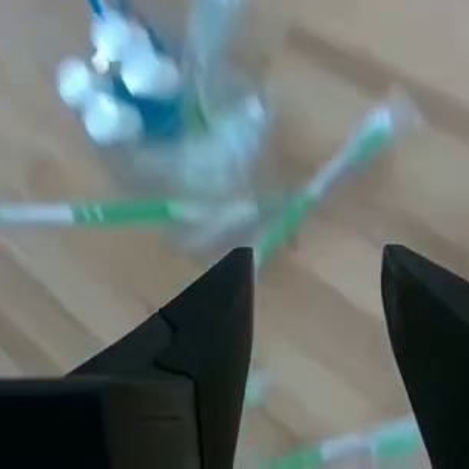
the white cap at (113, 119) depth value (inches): 10.1
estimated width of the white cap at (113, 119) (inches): 1.2
